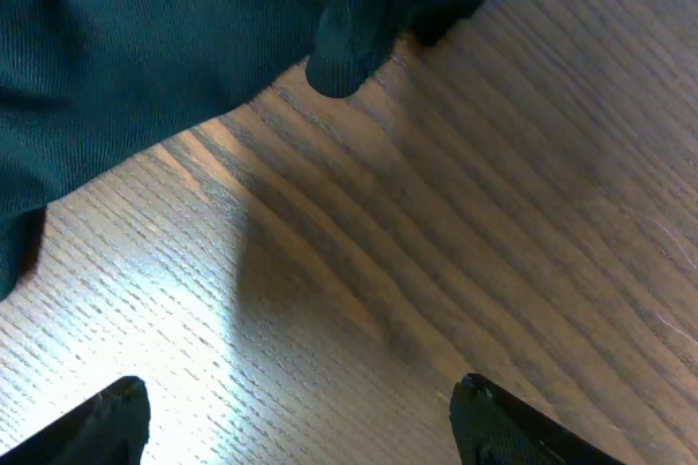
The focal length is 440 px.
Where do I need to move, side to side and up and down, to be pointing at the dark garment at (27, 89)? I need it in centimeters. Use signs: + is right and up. (-7.5, 5.8)
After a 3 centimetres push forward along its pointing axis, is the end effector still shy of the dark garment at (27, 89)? yes
